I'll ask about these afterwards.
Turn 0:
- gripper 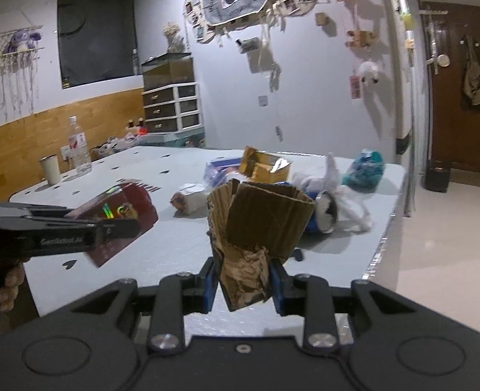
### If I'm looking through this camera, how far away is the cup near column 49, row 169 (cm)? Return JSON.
{"value_cm": 83.1}

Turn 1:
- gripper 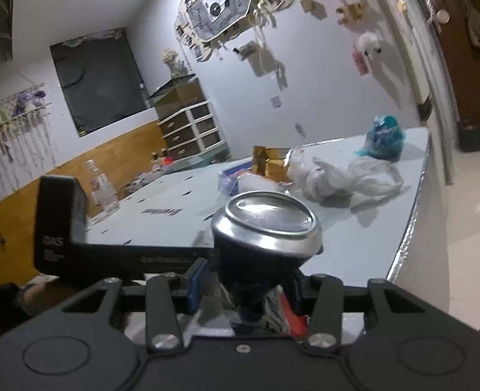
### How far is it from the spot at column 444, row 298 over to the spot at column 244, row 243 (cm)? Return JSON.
{"value_cm": 53.4}

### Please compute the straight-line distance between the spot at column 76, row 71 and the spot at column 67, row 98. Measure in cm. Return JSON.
{"value_cm": 24.6}

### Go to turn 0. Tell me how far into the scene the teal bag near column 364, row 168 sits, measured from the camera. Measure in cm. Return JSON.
{"value_cm": 45.4}

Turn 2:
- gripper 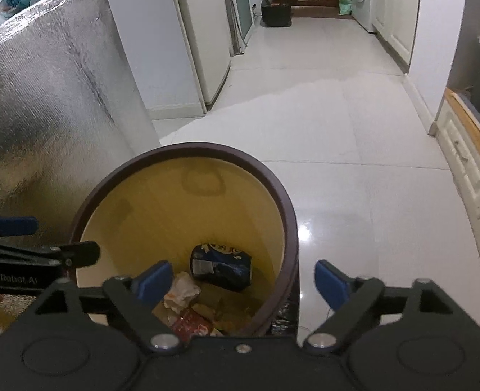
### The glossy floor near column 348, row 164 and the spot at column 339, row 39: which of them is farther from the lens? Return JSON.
{"value": "spot at column 339, row 39"}

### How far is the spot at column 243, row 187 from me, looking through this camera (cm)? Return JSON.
{"value_cm": 32.8}

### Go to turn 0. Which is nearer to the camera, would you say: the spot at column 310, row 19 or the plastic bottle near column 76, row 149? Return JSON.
{"value": "plastic bottle near column 76, row 149"}

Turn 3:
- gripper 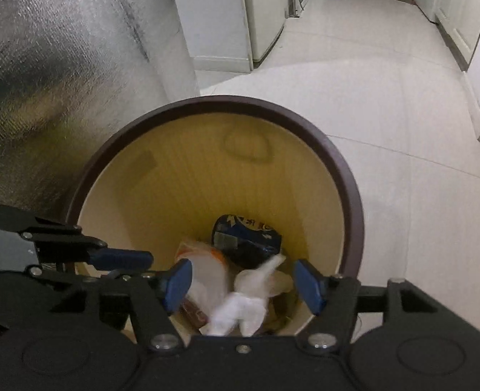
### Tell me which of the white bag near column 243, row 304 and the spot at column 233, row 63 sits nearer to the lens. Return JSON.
{"value": "white bag near column 243, row 304"}

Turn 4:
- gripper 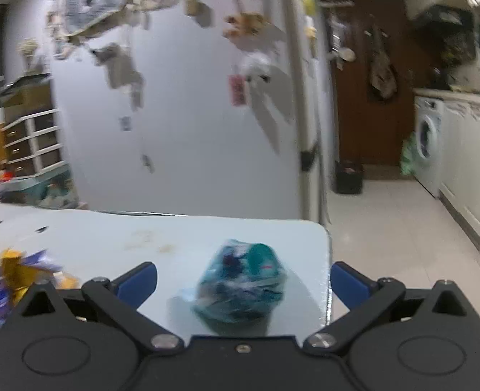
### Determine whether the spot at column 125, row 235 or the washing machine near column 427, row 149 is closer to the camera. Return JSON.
{"value": "spot at column 125, row 235"}

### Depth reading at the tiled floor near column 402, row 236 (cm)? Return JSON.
{"value_cm": 151.3}

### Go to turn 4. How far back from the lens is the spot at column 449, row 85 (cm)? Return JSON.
{"value_cm": 175.9}

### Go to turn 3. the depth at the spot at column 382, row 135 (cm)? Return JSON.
{"value_cm": 85.1}

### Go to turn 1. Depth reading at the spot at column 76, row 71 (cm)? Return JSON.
{"value_cm": 160.0}

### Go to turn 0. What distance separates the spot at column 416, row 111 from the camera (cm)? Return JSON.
{"value_cm": 154.4}

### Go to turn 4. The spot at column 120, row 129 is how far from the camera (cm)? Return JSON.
{"value_cm": 102.3}

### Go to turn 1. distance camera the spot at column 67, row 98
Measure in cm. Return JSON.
{"value_cm": 155.6}

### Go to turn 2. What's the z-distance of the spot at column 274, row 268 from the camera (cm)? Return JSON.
{"value_cm": 37.1}

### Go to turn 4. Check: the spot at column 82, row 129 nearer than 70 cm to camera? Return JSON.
{"value": false}

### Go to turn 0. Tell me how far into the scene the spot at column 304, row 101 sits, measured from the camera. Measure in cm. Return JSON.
{"value_cm": 121.0}

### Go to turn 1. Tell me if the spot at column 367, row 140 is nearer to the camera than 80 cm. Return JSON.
{"value": true}

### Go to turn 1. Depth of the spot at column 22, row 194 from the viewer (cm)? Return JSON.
{"value_cm": 130.9}

